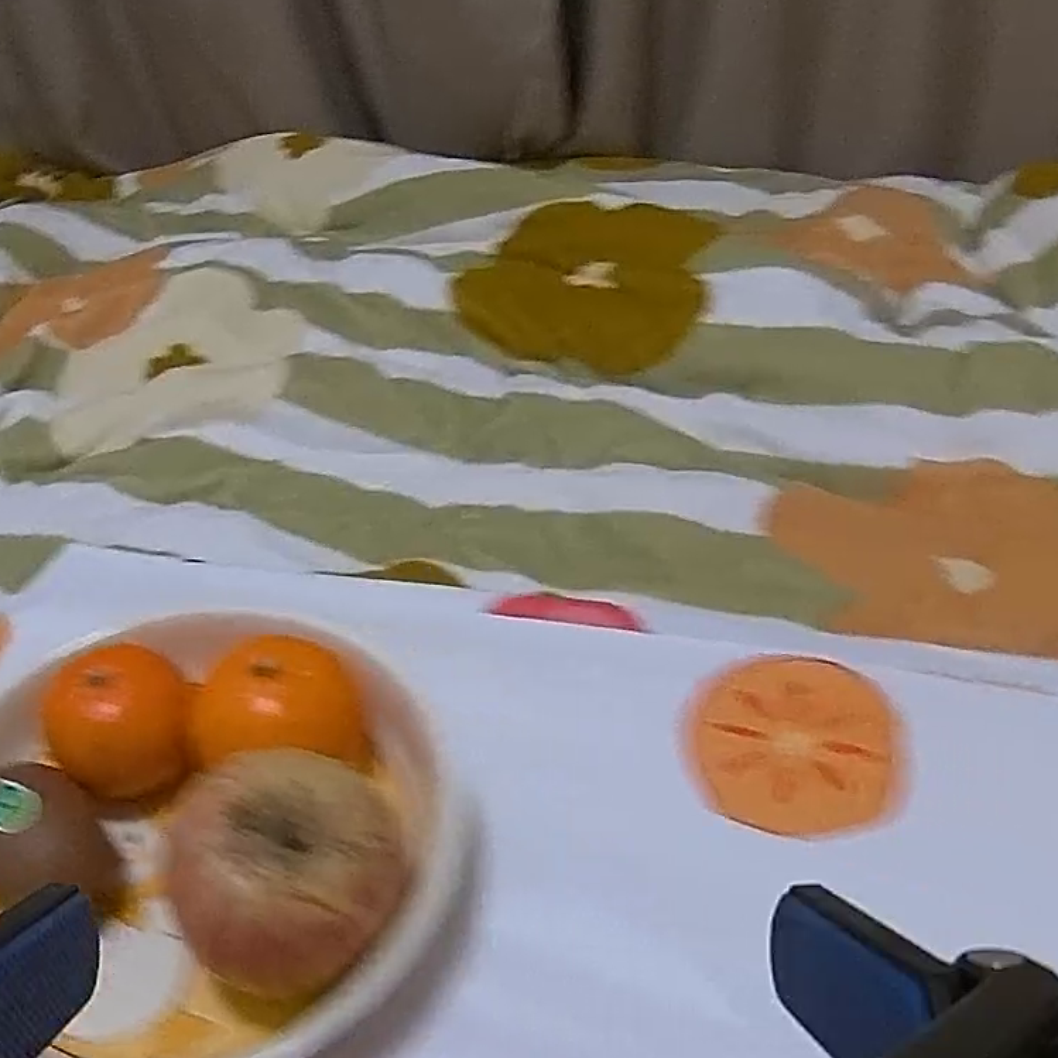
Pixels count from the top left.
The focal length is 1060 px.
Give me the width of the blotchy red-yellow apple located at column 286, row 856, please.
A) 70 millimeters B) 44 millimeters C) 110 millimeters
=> A) 70 millimeters
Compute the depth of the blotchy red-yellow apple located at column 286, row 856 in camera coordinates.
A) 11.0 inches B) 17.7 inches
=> A) 11.0 inches
